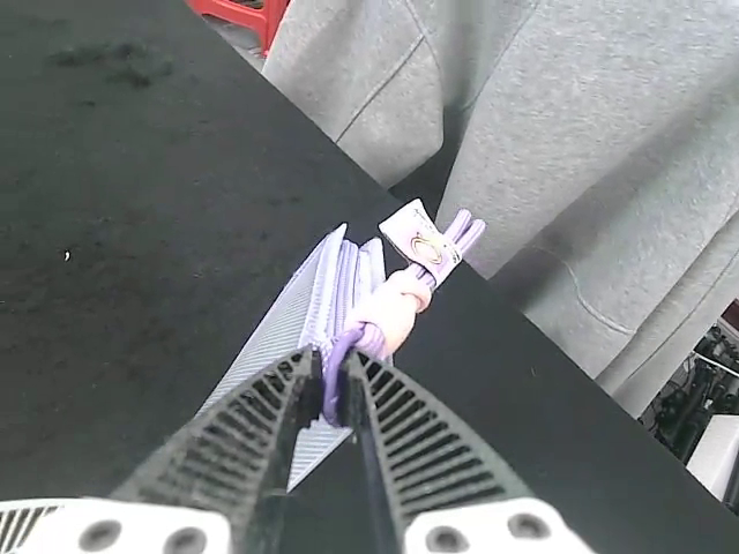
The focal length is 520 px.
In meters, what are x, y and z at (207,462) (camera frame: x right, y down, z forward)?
(-0.030, 0.032, 0.091)

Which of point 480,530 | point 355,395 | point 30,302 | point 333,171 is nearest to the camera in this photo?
point 480,530

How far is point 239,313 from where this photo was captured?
1.240ft

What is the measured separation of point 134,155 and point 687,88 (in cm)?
45.9

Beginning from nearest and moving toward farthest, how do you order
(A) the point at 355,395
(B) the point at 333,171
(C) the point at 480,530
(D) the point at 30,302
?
(C) the point at 480,530, (A) the point at 355,395, (D) the point at 30,302, (B) the point at 333,171

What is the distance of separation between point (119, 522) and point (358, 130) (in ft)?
1.773

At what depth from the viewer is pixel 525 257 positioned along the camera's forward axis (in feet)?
2.080

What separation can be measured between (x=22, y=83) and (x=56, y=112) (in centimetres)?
4.2

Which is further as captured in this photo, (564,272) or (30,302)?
(564,272)

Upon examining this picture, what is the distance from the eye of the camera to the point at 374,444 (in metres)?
0.101

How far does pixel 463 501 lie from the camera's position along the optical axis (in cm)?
8.5

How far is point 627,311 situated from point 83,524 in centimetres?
57.5

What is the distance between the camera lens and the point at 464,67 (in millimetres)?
518

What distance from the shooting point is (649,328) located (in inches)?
23.14

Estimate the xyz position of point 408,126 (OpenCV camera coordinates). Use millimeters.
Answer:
(30, -162, 557)

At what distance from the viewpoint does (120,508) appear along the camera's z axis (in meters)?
0.078

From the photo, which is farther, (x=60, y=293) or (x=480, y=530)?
(x=60, y=293)

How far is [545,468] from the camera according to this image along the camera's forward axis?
0.389 m

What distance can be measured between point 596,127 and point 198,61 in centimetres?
37.9

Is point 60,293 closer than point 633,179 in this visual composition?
Yes

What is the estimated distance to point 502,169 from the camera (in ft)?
1.790

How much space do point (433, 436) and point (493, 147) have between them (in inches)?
19.01

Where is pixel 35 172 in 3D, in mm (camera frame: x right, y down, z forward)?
(-258, -79, 390)
